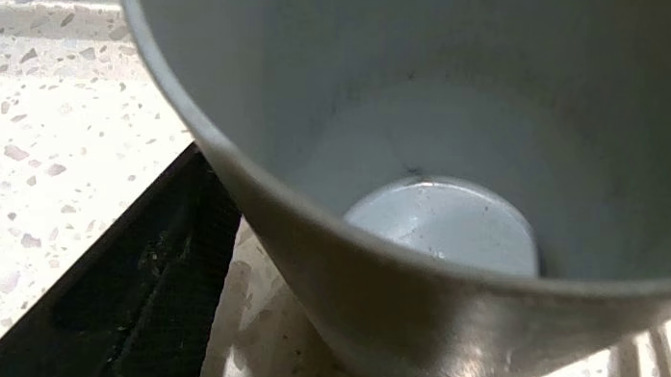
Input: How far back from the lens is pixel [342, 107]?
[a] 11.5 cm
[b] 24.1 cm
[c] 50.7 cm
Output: a
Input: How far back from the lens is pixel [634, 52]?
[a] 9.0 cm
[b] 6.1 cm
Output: a
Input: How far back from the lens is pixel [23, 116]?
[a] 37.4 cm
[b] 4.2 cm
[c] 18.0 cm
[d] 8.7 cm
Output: c
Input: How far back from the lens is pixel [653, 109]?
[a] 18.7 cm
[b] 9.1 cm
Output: b
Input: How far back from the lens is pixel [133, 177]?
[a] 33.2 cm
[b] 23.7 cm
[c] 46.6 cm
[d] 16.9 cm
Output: d
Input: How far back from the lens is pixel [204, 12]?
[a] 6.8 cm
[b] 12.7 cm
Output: a
